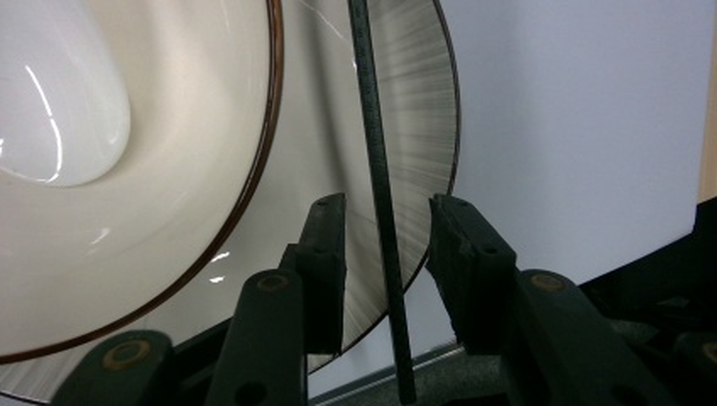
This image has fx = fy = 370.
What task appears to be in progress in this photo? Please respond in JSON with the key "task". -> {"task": "The gripper appears to be handling or reaching for a long, thin, dark stick-like object positioned between its jaws, above the dishware."}
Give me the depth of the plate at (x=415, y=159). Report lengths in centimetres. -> 13 cm.
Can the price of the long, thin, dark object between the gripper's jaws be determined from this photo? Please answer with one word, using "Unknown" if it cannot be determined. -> Unknown
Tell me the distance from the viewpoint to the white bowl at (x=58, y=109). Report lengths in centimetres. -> 9 cm.
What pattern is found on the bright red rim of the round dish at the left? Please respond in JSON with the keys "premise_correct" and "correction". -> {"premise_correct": false, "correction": "The rim of the round dish at the left is not bright red; it is a plain dark brown line."}
